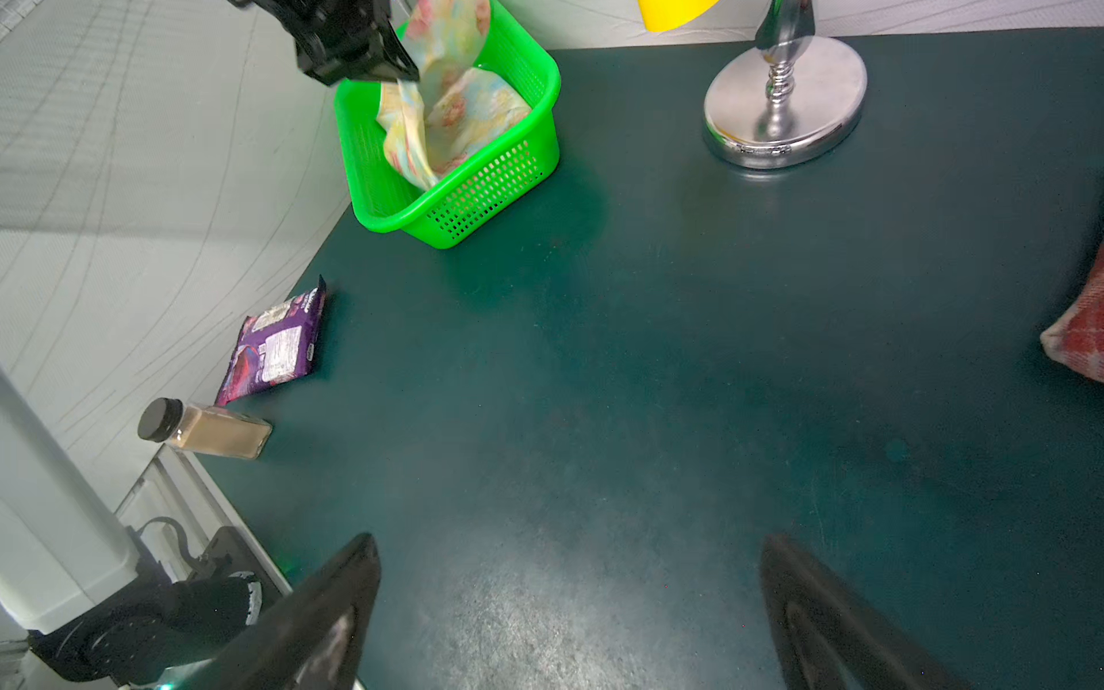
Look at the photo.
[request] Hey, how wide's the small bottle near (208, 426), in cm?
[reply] Close to 5.1 cm.
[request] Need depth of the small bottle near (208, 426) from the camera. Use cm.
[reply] It's 43.3 cm away.
